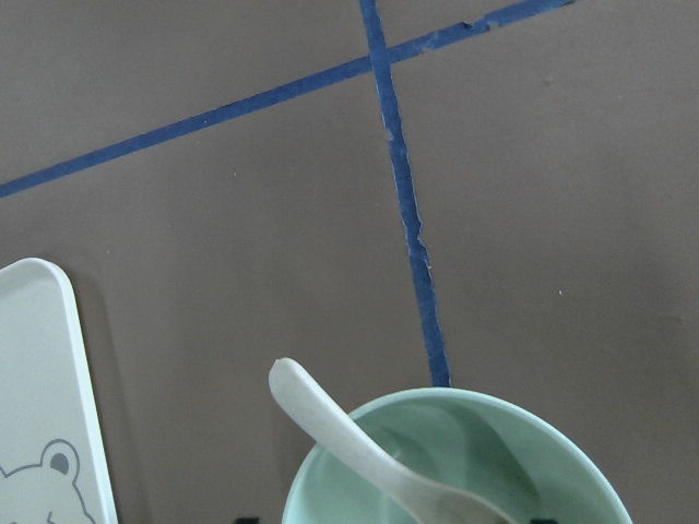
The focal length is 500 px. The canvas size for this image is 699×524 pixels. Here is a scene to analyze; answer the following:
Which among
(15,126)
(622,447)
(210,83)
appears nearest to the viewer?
(622,447)

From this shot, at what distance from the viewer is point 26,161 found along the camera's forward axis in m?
0.359

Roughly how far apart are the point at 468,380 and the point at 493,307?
38 mm

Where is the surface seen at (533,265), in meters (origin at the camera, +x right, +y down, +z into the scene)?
(0.088, 0.003, 0.245)

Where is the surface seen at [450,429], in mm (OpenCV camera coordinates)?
(45, 77, 228)

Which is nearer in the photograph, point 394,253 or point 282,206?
point 394,253

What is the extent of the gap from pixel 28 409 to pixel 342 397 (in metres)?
0.219

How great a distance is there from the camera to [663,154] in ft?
0.762

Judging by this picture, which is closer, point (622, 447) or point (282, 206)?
point (622, 447)

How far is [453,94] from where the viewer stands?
266 mm

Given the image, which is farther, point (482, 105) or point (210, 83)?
point (210, 83)

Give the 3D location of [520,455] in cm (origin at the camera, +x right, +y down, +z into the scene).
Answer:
(7.5, 8.6, 22.2)

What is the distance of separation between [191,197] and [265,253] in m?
0.064

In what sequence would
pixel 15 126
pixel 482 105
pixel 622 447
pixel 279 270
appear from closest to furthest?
pixel 622 447
pixel 482 105
pixel 279 270
pixel 15 126

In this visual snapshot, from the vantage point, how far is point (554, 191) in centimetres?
24.5

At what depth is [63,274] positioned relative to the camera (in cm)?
32.6

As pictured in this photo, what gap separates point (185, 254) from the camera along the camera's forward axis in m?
0.308

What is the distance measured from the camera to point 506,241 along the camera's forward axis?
0.250 m

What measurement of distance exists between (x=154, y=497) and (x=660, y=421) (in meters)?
0.271

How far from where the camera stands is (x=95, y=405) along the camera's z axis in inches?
12.46

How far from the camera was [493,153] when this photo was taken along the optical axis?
256 millimetres

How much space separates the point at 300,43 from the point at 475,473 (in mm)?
251

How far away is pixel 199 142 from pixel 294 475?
0.204m
